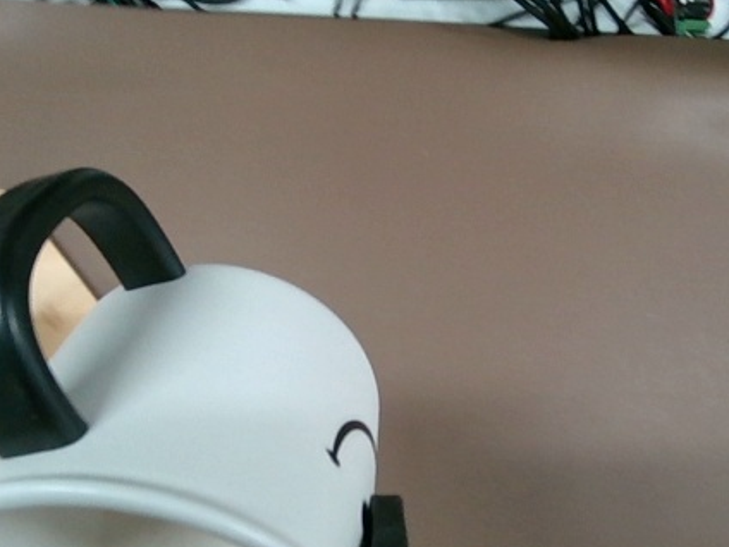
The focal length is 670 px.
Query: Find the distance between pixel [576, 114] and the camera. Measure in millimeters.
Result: approx. 537 mm
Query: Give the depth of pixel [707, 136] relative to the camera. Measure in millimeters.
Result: approx. 540 mm
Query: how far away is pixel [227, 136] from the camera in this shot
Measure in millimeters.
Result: approx. 519 mm
